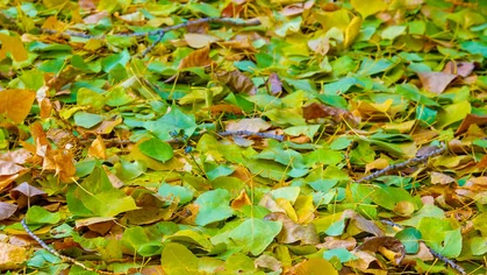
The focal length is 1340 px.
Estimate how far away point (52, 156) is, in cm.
147.0
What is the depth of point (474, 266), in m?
1.380
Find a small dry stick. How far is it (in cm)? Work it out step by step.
Pixel: (163, 32)
Edge pixels: (44, 32), (260, 22)
Size in pixels = sqrt((260 - 44)^2 + (32 - 22)^2) = 216 px
True size ≈ 29.9 cm
Depth = focal length * true size / size in pixels = 1340 * 29.9 / 216 = 185.5 cm
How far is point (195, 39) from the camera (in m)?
1.843
